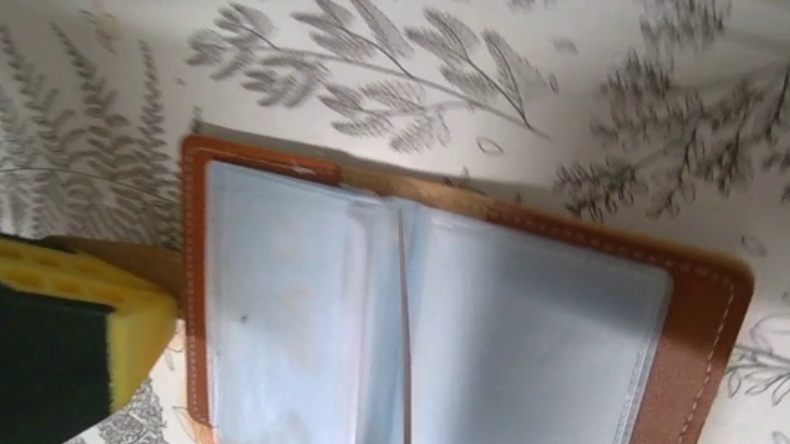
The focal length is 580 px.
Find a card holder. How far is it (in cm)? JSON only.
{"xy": [573, 345], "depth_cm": 13.8}
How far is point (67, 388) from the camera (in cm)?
16.2
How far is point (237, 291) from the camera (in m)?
0.18
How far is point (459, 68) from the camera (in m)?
0.14
